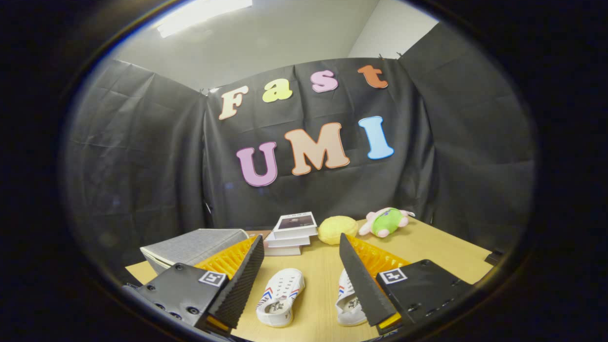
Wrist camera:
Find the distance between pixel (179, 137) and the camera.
About 96.5 cm from the camera.

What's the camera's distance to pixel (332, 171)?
Approximately 106.7 cm.

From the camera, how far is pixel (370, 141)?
Pixel (370, 141) sits about 101.3 cm away.

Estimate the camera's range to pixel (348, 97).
That's 106.8 cm.

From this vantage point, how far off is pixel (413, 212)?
It's about 85.9 cm away.

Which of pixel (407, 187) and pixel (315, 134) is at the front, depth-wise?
Pixel (407, 187) is closer to the camera.

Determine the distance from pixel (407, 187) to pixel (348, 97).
About 85.8 cm, straight-line.

